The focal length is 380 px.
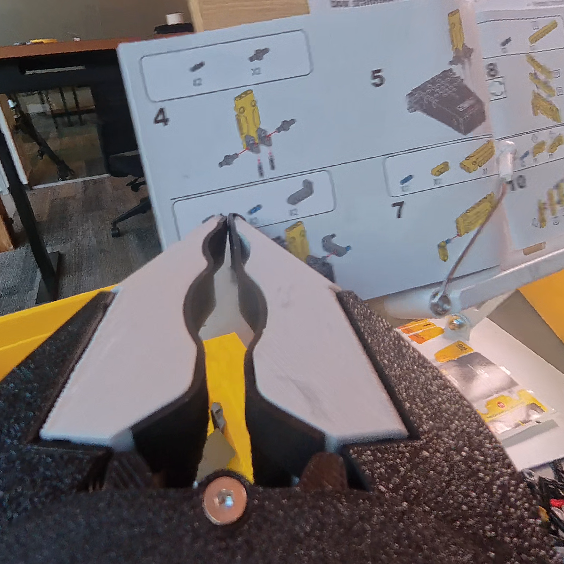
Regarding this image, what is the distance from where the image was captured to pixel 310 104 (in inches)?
6.39

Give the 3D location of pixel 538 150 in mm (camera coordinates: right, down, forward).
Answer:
(140, -74, 226)

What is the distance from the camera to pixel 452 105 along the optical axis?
182mm

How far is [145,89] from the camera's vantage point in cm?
14.4

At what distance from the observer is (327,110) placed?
0.541ft

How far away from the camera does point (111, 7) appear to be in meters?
2.818

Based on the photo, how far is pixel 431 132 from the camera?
180 millimetres

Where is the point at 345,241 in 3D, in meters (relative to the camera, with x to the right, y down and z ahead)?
(0.027, -0.019, 0.176)

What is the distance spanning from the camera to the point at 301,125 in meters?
0.163

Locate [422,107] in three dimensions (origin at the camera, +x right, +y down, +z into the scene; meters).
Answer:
(0.062, -0.080, 0.177)

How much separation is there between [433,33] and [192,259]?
156 mm

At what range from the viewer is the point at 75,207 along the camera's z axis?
106.34 inches

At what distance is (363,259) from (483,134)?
0.277 feet

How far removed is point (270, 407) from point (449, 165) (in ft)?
0.520

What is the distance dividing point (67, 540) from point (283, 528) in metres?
0.028

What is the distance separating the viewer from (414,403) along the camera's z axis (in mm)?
75

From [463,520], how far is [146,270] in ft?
0.273
